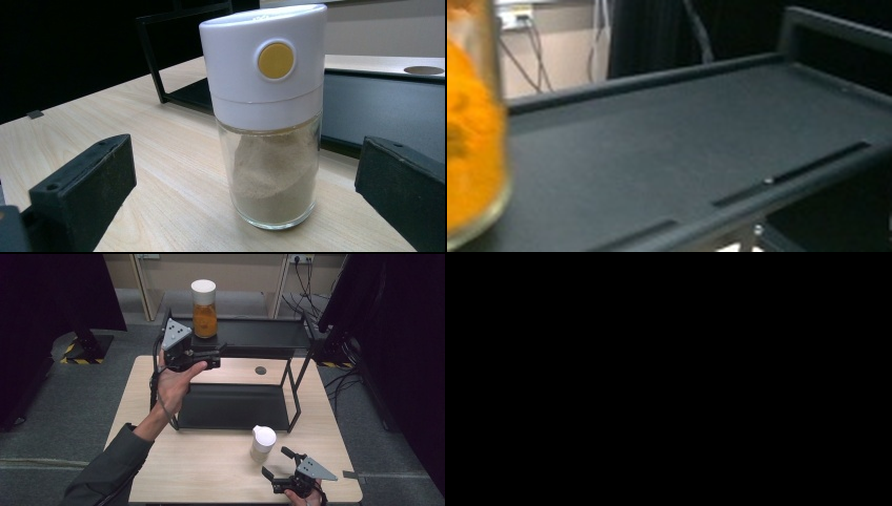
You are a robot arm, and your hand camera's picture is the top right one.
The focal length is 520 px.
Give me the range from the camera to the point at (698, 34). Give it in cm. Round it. approximately 144 centimeters
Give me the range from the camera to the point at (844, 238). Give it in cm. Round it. approximately 116 centimeters
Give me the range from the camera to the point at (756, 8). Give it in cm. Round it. approximately 133 centimeters
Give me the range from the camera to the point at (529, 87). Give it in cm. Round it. approximately 172 centimeters
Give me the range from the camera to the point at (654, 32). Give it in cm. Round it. approximately 143 centimeters
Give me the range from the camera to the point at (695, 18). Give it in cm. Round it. approximately 144 centimeters
